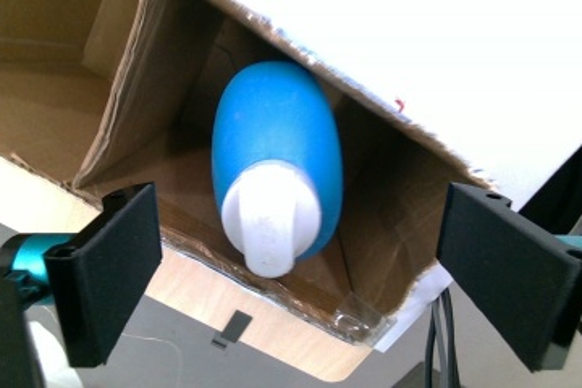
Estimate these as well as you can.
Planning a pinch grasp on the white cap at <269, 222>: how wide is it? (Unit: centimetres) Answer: 3.2
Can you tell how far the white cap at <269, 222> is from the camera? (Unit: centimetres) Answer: 10.8
